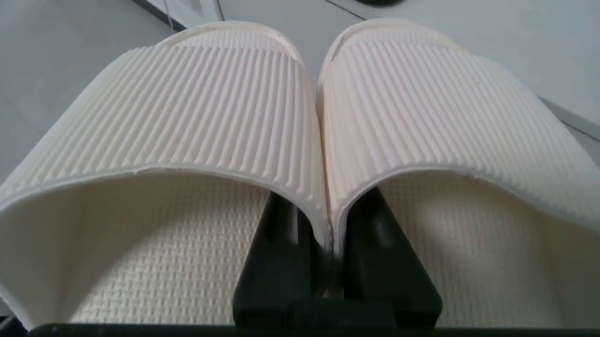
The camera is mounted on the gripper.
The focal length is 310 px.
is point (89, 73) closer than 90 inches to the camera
Yes
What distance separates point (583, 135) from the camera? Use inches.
The depth is 10.6 inches.
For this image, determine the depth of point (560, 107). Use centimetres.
28.1 centimetres or so.
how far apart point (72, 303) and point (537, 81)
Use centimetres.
Somewhere around 39.0 centimetres.
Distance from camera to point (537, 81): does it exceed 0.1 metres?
Yes
